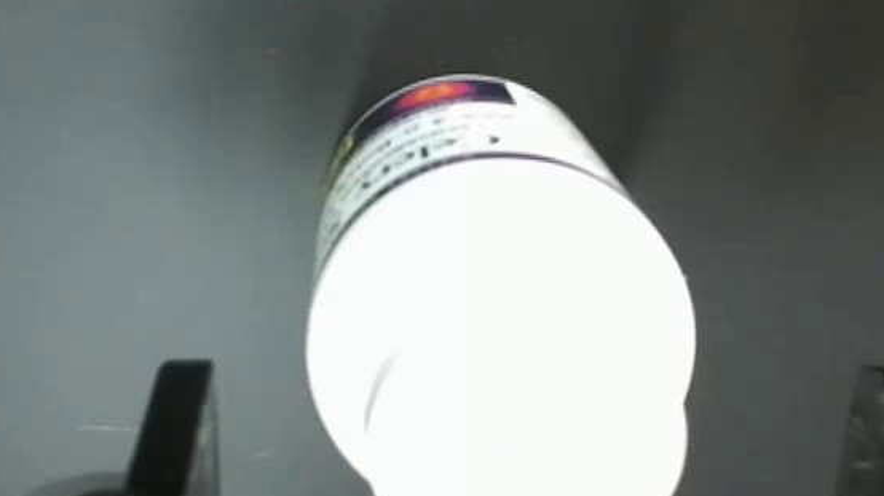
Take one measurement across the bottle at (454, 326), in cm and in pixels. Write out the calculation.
Real size ≈ 5.2 cm
Endpoints: (309, 314), (695, 347)
Size in pixels = √((695 − 309)² + (347 − 314)²) = 387 px
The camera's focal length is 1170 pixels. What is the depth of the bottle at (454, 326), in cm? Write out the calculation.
Distance = focal length × real size ÷ size in pixels = 1170 × 5.2 ÷ 387 = 15.7 cm
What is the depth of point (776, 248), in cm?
23.8
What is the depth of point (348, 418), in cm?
15.9
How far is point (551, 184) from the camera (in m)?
0.159
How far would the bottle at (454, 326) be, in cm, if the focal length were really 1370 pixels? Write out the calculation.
Distance = focal length × real size ÷ size in pixels = 1370 × 5.2 ÷ 387 = 18.4 cm
